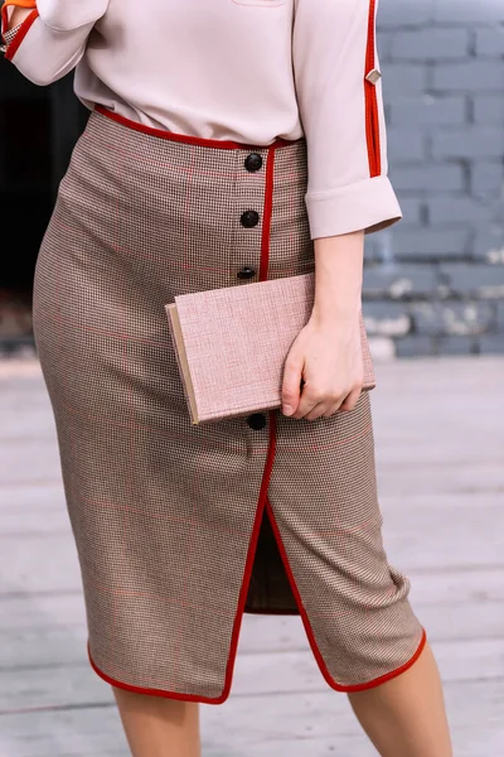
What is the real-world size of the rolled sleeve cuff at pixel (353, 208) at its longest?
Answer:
Approx. 0.10 m
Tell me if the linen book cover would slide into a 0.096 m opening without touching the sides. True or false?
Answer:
False
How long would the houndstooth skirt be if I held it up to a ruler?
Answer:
Approx. 0.68 m
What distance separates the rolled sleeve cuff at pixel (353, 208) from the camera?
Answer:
Approx. 1.94 m
